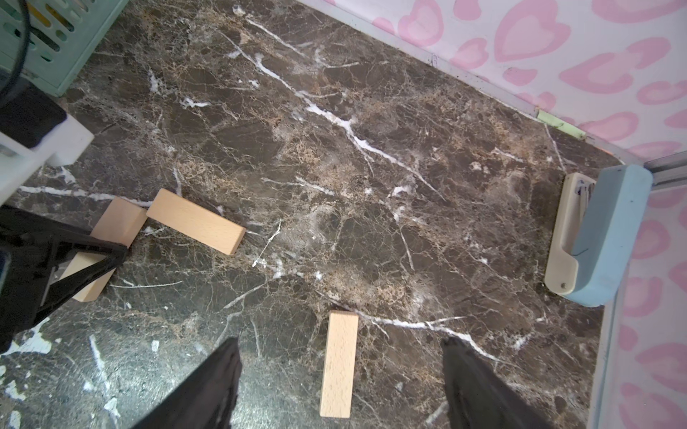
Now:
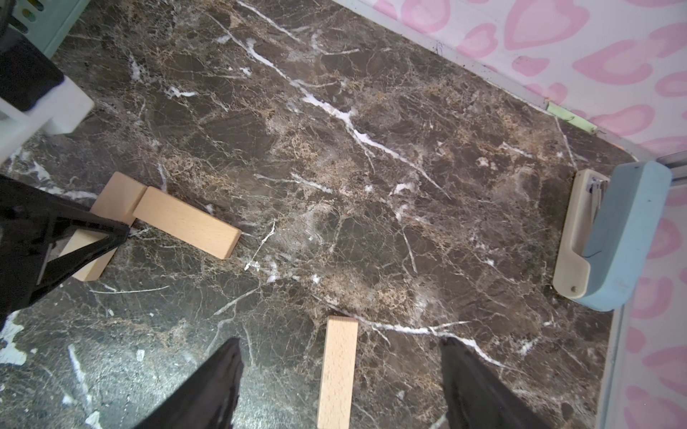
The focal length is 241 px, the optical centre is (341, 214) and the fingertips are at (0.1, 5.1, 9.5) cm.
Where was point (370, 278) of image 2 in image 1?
[370, 275]
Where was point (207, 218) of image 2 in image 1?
[216, 218]
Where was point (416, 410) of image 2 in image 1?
[414, 402]
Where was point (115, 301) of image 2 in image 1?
[132, 294]
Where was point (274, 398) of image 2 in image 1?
[279, 387]
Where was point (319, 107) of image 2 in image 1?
[322, 116]
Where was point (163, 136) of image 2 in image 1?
[178, 143]
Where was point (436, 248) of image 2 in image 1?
[432, 247]
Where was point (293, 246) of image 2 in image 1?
[297, 245]
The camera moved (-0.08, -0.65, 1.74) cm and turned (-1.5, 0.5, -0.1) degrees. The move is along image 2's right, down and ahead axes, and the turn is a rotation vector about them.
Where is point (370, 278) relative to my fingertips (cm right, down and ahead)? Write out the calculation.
Same point in image 1: (370, 275)
Lens distortion: small
With the camera's turn undone = (370, 275) rotated by (1.5, -0.5, 0.1) degrees = (368, 268)
Shift in y = 268 - 278 = -10 px
Pixels from centre = 268 - 214 = 54 px
Depth = (focal length * move down - pixels from centre * move ahead) / shift = (241 * (-0.65) - 54 * 1.74) / (-10) = (-156.65 - 93.96) / (-10) = -250.61 / (-10) = 25.1 cm
Right of the camera: about 3.1 cm
Down from the camera: about 6.2 cm
From the fingertips = (right, down, depth) - fingertips = (3.1, 6.2, 25.1) - (0.1, 5.1, 9.5) = (3.0, 1.1, 15.6) cm
Between the fingers? no
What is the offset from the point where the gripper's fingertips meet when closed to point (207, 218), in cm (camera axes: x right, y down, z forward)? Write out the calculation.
Same point in image 1: (216, 218)
Lens distortion: small
With the camera's turn undone = (216, 218) rotated by (1.5, -0.5, 0.1) degrees = (213, 211)
Shift in y = 211 - 218 = -7 px, too small to triangulate
Depth by eye: about 22.5 cm
Right of the camera = (x - centre x) * depth / focal length = (207 - 341) * 22.5 / 241 = -12.5 cm
Down from the camera = (y - centre y) * depth / focal length = (218 - 214) * 22.5 / 241 = 0.4 cm
From the fingertips = (right, down, depth) - fingertips = (-12.5, 0.4, 22.5) - (0.1, 5.1, 9.5) = (-12.6, -4.7, 13.0) cm
Between the fingers? no
